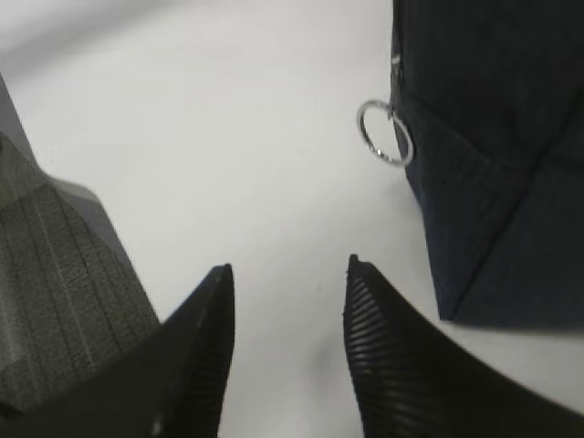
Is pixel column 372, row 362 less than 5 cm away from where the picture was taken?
no
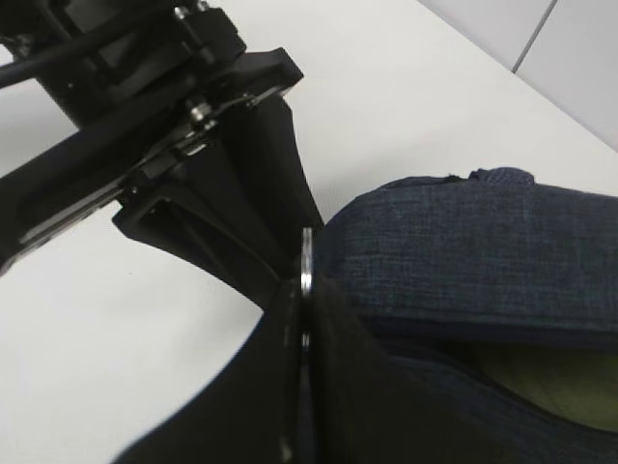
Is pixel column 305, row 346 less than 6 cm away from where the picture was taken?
no
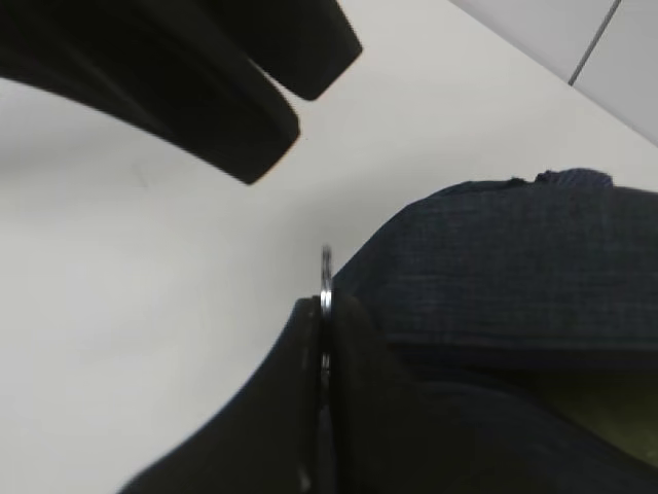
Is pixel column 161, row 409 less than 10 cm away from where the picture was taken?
no
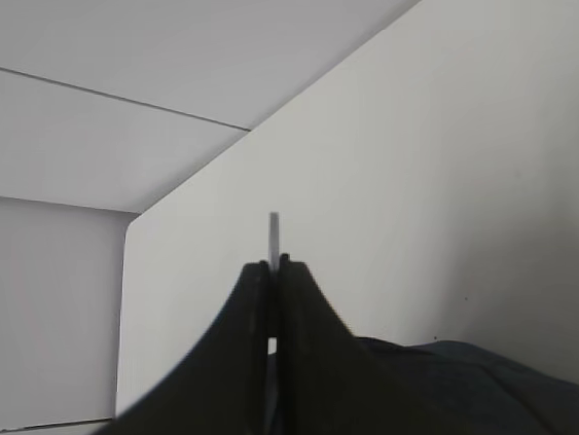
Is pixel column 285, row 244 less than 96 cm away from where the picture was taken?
yes
